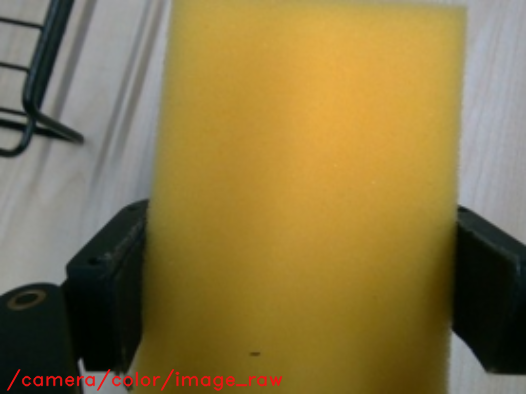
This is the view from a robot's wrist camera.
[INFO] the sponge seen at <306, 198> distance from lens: 7.2 cm
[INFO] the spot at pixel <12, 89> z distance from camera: 17.1 cm
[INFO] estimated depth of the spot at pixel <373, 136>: 7.3 cm
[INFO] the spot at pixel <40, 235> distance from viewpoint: 16.0 cm
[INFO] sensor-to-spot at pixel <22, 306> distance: 6.2 cm
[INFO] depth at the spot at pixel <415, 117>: 7.4 cm
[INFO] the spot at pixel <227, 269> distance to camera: 7.3 cm
